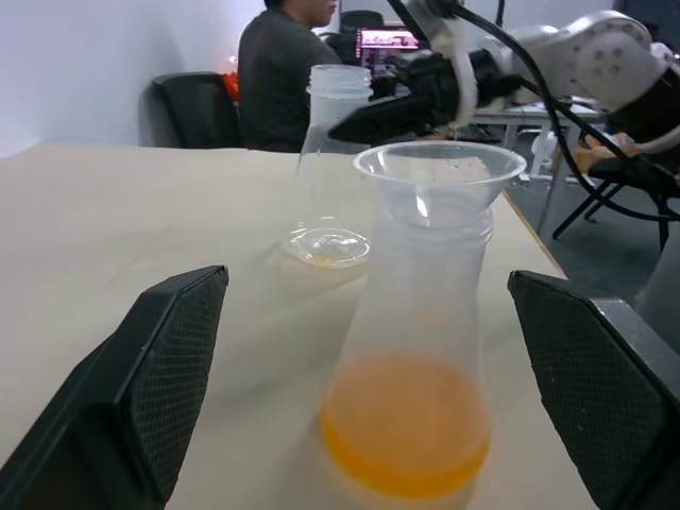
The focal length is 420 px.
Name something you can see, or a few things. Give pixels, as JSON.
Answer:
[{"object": "bottle", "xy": [424, 320]}, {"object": "seated person", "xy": [287, 74]}, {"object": "larger flask", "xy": [330, 159]}]

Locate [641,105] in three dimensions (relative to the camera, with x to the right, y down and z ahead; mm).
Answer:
(224, -111, 307)

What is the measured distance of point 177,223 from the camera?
44.5cm

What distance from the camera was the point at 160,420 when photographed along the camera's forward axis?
6.5cm

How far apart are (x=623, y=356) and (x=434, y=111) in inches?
10.15

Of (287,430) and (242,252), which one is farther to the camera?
(242,252)

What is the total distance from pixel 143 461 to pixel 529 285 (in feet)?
0.26

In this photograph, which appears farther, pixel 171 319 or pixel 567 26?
pixel 567 26

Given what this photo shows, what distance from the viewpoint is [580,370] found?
0.236 ft

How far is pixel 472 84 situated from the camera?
0.942 feet

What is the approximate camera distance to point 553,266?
377mm

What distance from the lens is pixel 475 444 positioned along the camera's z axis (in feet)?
0.64

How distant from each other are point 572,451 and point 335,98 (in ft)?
0.89

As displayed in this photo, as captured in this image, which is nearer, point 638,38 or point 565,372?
point 565,372

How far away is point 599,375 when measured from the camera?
6.7cm

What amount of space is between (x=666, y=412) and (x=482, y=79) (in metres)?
0.29

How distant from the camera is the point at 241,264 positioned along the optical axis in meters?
0.37

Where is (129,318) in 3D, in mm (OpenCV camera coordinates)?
(-34, 10, 68)
